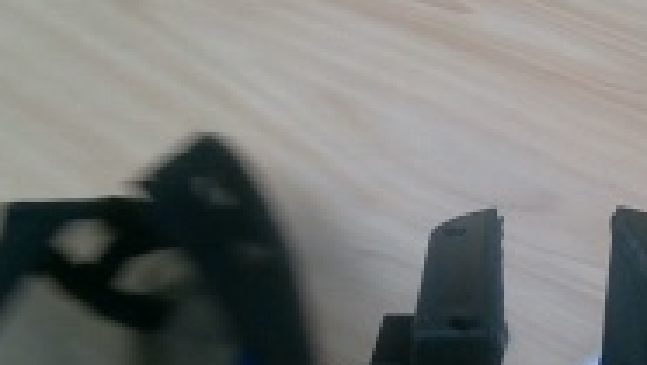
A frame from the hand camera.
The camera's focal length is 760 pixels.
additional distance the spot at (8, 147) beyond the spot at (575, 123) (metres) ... 0.071
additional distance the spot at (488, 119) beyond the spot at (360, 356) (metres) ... 0.037
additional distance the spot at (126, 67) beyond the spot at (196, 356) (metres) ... 0.086
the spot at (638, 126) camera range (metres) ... 0.239
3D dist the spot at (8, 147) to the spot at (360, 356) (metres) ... 0.171
